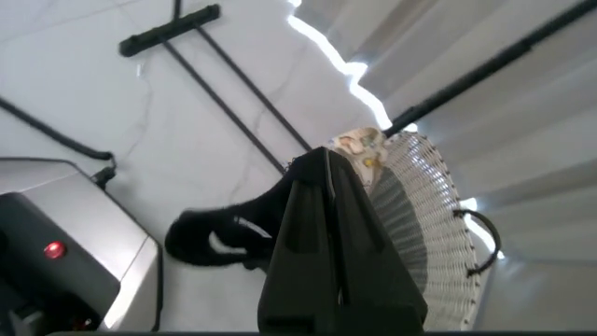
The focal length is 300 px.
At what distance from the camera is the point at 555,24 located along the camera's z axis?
0.44m

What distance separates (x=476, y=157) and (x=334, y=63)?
69.4 cm

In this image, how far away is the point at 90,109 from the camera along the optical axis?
853mm

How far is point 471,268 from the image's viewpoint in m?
0.66

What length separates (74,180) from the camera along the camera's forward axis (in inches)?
22.24

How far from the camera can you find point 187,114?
0.97 m

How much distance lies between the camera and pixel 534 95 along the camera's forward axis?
0.93 m

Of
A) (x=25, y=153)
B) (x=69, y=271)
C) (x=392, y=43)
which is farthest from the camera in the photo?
(x=392, y=43)

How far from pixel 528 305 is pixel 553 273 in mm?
168

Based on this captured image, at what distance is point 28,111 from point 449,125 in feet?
4.51

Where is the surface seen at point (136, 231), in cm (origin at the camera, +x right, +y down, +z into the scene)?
(-31.2, 12.7, 58.1)

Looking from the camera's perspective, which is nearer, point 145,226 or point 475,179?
point 145,226

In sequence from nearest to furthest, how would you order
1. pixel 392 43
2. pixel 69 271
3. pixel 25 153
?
pixel 69 271 → pixel 25 153 → pixel 392 43

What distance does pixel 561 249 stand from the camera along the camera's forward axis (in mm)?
1173

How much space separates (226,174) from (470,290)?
2.388 feet

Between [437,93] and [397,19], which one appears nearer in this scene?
[437,93]

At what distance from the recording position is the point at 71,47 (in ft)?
2.90

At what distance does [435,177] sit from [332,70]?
2.349ft

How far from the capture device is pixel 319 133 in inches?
46.23

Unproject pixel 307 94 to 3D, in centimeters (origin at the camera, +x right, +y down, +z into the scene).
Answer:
(4.3, -28.9, 120.3)

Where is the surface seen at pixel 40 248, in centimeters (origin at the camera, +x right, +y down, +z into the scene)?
(-44.4, 14.2, 51.2)

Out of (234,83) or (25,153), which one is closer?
(25,153)

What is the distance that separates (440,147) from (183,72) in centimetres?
104.1
